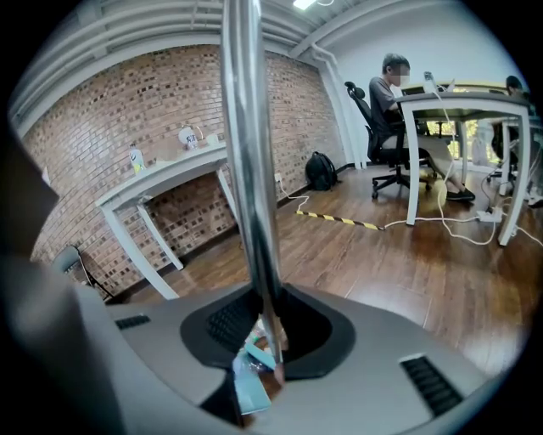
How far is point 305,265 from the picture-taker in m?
0.683

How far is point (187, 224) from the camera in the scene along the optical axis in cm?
108.3

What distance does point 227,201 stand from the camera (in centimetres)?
123.8

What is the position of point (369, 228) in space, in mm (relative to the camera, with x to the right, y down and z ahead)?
(682, 92, 747)

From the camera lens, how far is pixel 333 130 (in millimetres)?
2170

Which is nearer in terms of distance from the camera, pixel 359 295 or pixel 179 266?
pixel 359 295

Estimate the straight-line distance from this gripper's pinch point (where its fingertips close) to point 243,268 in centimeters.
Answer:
80.8

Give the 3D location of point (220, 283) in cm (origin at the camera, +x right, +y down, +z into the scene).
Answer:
(-33.1, 45.3, 75.1)

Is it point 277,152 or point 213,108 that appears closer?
point 213,108

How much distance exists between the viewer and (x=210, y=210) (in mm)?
1190

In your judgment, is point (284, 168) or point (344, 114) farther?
point (344, 114)

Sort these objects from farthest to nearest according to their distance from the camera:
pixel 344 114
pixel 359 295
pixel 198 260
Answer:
pixel 344 114 > pixel 198 260 > pixel 359 295

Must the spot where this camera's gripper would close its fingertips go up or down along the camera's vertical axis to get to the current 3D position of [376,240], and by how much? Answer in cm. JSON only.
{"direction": "down", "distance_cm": 10.3}

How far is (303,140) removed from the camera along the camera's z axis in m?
1.738

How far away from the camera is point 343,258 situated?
62.6 centimetres

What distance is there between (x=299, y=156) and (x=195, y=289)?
194.3cm

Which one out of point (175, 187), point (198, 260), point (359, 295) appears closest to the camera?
point (359, 295)

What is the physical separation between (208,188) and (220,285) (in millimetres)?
871

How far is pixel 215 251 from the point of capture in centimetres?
115.7

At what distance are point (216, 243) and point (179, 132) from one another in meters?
1.089

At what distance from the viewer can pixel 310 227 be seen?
1019 millimetres

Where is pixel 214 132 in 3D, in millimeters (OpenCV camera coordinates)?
(-557, -812, 1080)

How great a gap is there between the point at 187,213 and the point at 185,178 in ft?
1.307

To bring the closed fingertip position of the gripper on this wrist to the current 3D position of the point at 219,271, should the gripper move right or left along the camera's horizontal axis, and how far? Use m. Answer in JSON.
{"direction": "left", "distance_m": 0.371}

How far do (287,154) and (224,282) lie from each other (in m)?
1.605

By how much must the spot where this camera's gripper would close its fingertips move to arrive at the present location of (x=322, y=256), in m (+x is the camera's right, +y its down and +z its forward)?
(0.316, 0.191, 0.595)

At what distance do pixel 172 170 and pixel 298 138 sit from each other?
1.708m
